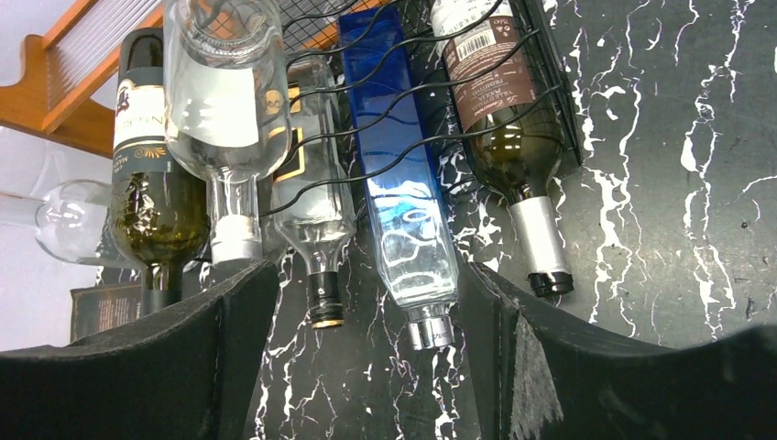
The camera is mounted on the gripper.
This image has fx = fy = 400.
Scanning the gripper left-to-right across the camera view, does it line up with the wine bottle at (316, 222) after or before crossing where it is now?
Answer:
before
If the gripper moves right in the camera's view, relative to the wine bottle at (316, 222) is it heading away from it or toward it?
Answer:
away from it
